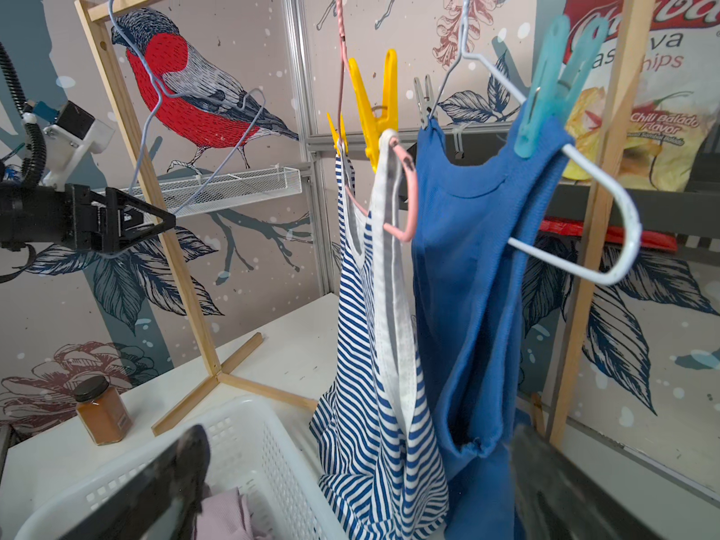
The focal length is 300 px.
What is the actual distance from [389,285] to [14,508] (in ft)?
2.144

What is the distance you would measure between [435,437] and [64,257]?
0.718 metres

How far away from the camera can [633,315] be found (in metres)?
0.448

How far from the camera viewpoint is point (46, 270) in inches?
21.87

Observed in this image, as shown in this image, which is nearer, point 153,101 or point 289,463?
point 289,463

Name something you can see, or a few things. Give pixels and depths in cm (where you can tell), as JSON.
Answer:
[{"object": "grey clothespin", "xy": [424, 104]}, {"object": "teal clothespin", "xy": [550, 88], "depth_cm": 14.2}]

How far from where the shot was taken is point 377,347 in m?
0.228

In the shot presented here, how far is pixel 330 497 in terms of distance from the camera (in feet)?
1.089

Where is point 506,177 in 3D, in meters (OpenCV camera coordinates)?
(0.089, -0.052, 0.184)

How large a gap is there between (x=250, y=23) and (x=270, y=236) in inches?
18.18

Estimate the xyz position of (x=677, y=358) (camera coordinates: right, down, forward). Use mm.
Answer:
(440, 115, 423)

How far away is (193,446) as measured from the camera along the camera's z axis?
86 mm

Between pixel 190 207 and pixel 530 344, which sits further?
pixel 190 207

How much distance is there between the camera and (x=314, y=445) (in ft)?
1.604

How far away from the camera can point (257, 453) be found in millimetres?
447

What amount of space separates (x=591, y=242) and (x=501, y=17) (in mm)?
370

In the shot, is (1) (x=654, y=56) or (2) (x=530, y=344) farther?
(2) (x=530, y=344)

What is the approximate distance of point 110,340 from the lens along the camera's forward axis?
645mm
